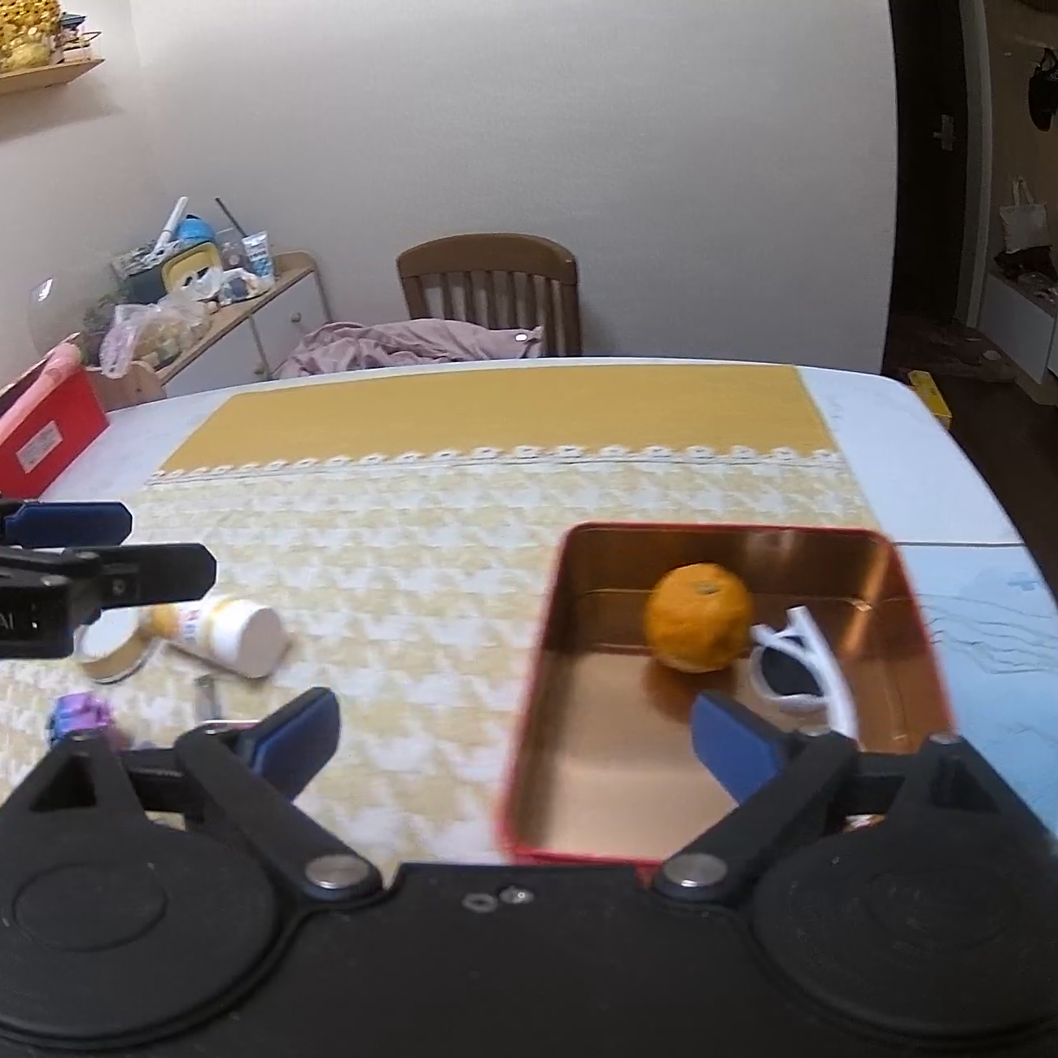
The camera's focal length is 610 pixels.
- Can you tell me whether the red box at 54,431 or the orange fruit is closer to the camera?
- the orange fruit
- Would the orange fruit make it through a 0.08 meters-wide passage? Write 1 for yes and 0 for no.
- 1
